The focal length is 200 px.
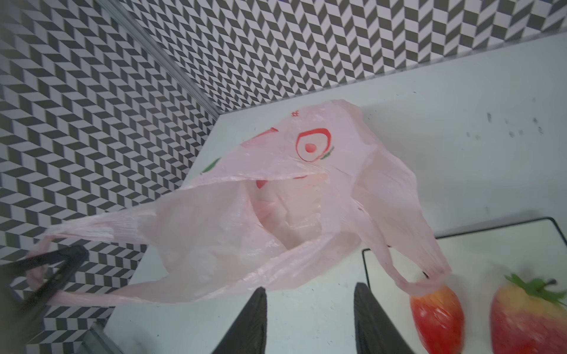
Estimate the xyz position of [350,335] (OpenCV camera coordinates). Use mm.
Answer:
(72, 191, 259)

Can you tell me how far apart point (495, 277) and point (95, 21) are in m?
0.94

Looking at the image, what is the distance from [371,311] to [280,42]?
57.9cm

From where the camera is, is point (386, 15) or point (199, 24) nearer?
point (386, 15)

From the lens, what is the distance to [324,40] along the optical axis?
1.569ft

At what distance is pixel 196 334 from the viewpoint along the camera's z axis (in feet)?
1.18

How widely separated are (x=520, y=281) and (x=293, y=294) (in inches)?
10.60

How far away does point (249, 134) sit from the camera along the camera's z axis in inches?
22.97

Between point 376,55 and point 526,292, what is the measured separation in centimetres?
47.3

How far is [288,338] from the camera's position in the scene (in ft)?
0.95

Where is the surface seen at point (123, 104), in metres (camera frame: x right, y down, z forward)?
(-0.505, -0.208, 0.583)

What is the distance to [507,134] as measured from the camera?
0.954ft

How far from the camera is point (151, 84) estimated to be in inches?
25.20

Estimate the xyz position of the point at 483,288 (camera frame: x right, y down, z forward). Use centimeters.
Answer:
(21.3, 11.5, 22.3)

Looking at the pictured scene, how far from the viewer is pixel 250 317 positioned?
0.234ft

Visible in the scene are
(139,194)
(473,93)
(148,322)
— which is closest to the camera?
(473,93)

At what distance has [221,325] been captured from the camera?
34.6 cm

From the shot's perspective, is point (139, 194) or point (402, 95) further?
point (139, 194)

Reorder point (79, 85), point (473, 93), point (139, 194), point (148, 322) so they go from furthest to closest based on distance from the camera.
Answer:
point (139, 194) > point (79, 85) > point (148, 322) > point (473, 93)

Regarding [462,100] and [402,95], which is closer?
[462,100]

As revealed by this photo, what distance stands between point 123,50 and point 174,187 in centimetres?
40.3

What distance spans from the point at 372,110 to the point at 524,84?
232mm

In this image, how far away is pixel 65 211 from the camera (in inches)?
19.21
